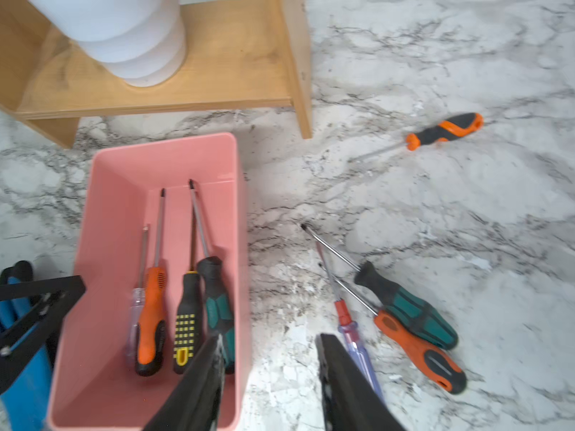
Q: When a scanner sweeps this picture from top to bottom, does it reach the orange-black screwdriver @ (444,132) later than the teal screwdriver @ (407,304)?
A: No
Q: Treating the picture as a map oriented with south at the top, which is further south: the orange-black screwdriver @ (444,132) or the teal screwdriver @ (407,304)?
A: The orange-black screwdriver
